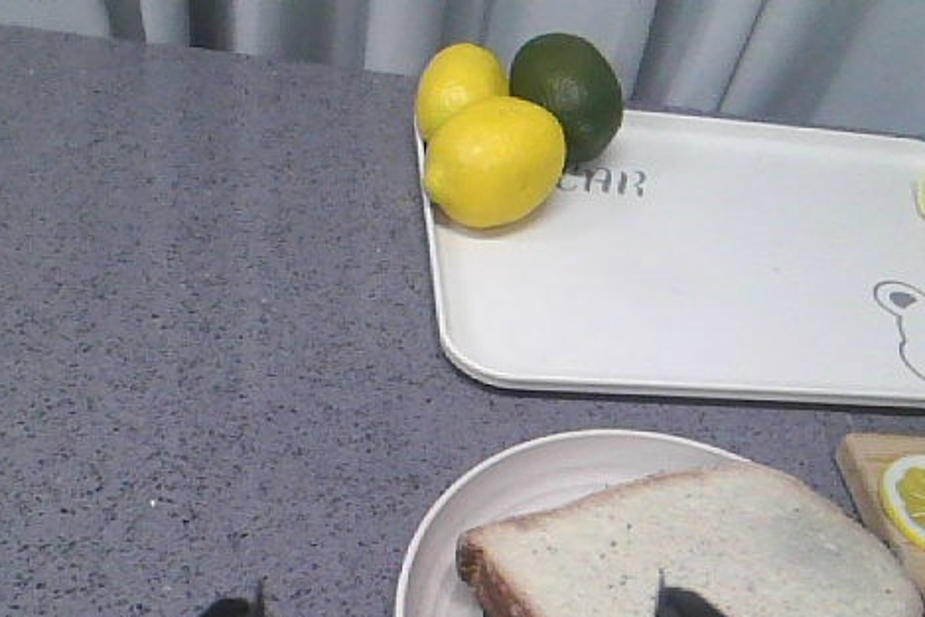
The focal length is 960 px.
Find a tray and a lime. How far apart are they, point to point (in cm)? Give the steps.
Tray: pixel (738, 261), depth ~ 55.4 cm
Lime: pixel (559, 69), depth ~ 54.9 cm
Offset in the image plane ~ 14.9 cm
Depth offset = 55.4 - 54.9 = 0.5 cm
Total distance = sqrt(offset in the image plane**2 + depth offset**2) = sqrt(14.9**2 + 0.5**2) = 14.9 cm
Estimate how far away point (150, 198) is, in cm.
51.0
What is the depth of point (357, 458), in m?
0.405
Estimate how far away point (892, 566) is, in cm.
35.5
